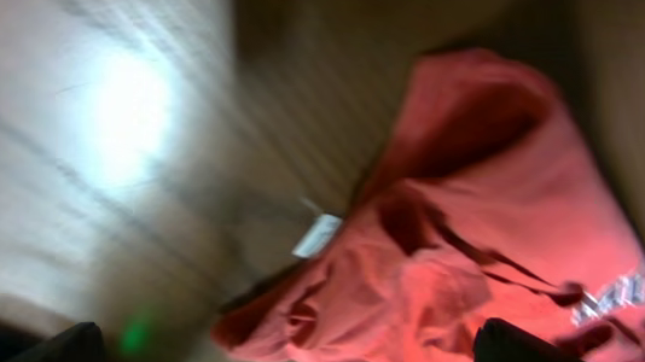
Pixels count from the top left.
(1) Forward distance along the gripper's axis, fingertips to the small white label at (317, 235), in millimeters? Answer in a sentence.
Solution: Looking down the gripper's axis, the fingertips are behind the small white label at (317, 235) by 112 mm.
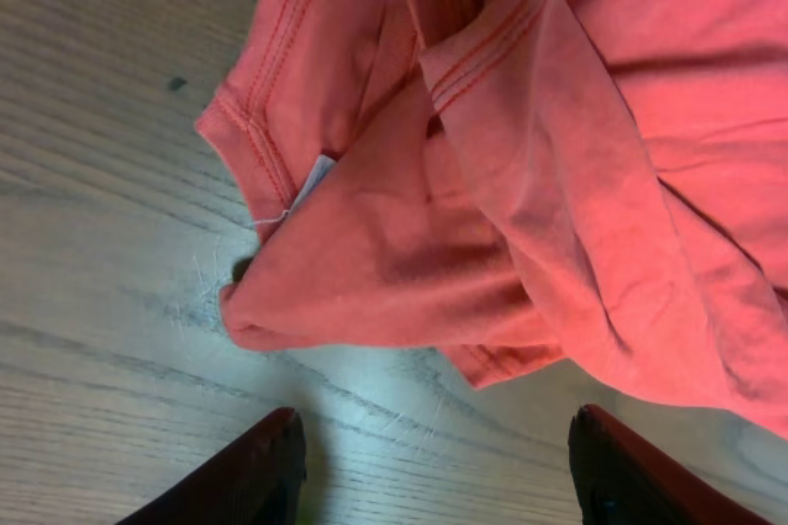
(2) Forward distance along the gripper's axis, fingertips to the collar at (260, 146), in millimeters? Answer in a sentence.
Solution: Looking down the gripper's axis, the fingertips are behind the collar at (260, 146) by 123 mm.
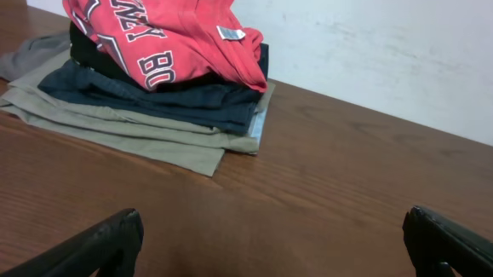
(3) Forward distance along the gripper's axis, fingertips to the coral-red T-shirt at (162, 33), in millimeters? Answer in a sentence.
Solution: Looking down the gripper's axis, the fingertips are behind the coral-red T-shirt at (162, 33) by 290 mm.
